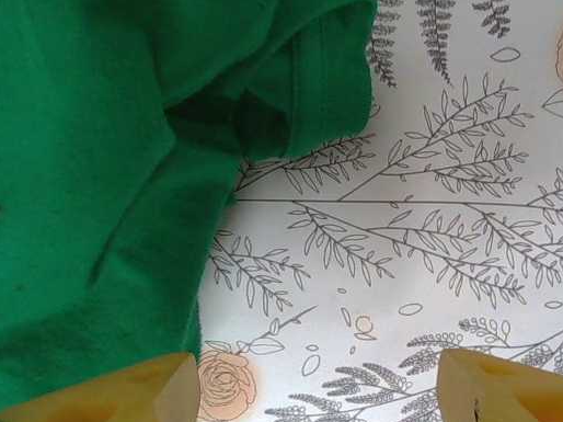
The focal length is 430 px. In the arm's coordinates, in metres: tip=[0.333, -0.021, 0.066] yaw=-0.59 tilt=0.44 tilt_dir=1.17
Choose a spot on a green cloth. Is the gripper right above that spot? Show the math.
Green cloth: at (84, 189)
Spot straight below the gripper: (330, 310)
Offset right in the image ≈ -0.059 m
Offset up in the image ≈ 0.041 m
Image right, in the arm's axes = (cos(yaw), sin(yaw)) = (cos(-0.59), sin(-0.59)) = (0.831, -0.556)
Image up, in the arm's axes = (-sin(yaw), cos(yaw)) = (0.556, 0.831)
Move = offset right × image right + offset up × image up = -0.059 × (0.831, -0.556) + 0.041 × (0.556, 0.831) = (-0.026, 0.067) m
Target = tip + move = (0.333, -0.021) + (-0.026, 0.067) = (0.307, 0.046) m
Distance to move = √((-0.026)² + 0.067²) = 0.072 m
Lined up (within 0.02 m)? 0.072 ≥ 0.02, so no
